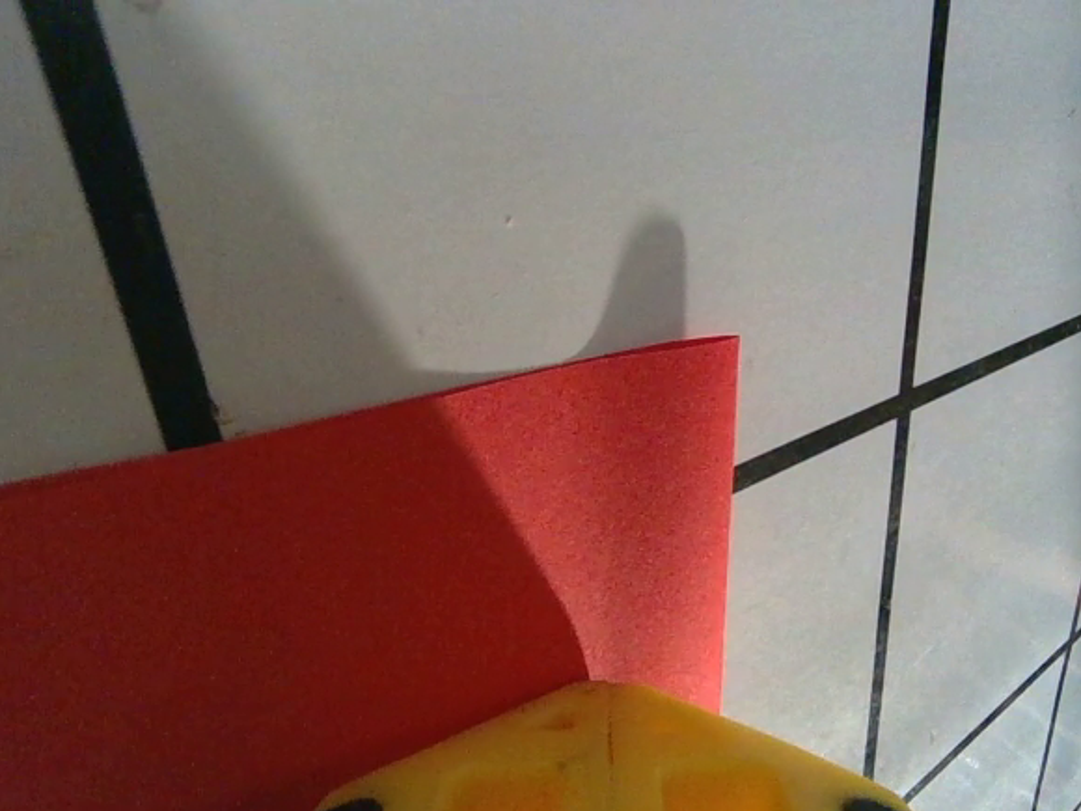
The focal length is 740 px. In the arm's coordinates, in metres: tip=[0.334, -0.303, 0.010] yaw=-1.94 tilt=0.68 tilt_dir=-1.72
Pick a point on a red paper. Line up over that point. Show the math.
Red paper: at (243, 623)
Going straight down, the gripper lands at: (599, 719)
Offset right in the image ≈ -0.039 m
Offset up in the image ≈ 0.029 m
Image right, in the arm's axes = (cos(yaw), sin(yaw)) = (cos(-1.94), sin(-1.94)) = (-0.361, -0.933)
Image up, in the arm's axes = (-sin(yaw), cos(yaw)) = (0.933, -0.361)
Move = offset right * image right + offset up * image up = -0.039 * (-0.361, -0.933) + 0.029 * (0.933, -0.361) = (0.041, 0.026) m
New position = tip + move = (0.334, -0.303) + (0.041, 0.026) = (0.375, -0.277) m
Distance to move = sqrt(0.041^2 + 0.026^2) = 0.049 m
Lined up before moving (within 0.02 m)? 0.049 >= 0.02, so no
